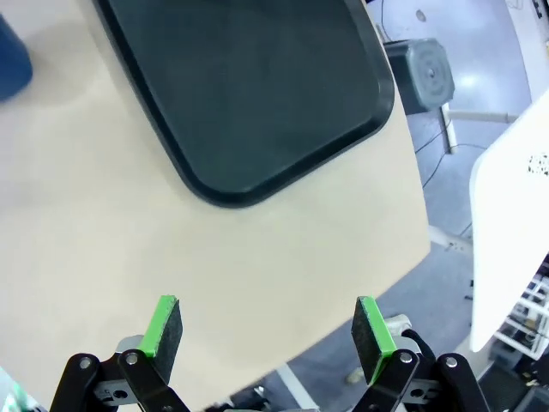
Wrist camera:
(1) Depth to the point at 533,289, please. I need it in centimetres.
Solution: Approximately 239.0 centimetres.
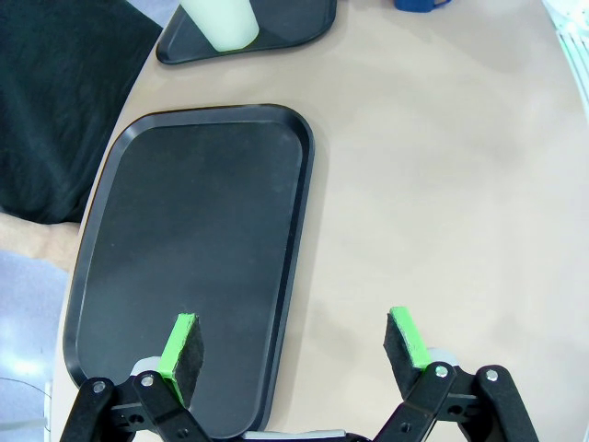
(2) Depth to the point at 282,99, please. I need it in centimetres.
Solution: Approximately 34.8 centimetres.
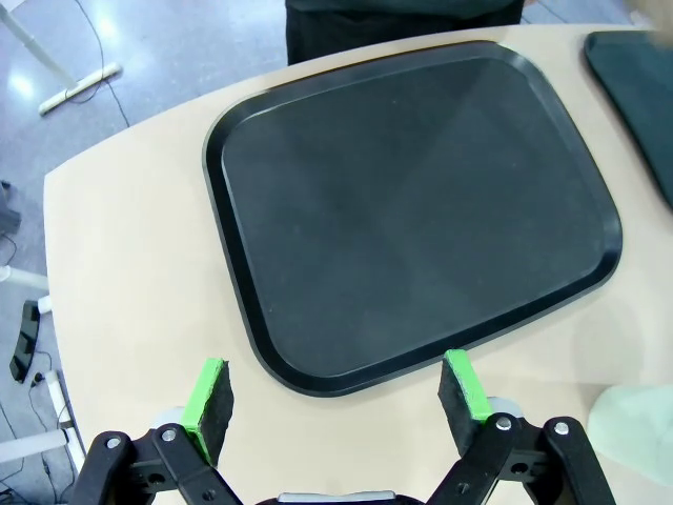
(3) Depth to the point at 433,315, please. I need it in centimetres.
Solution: Approximately 28.9 centimetres.
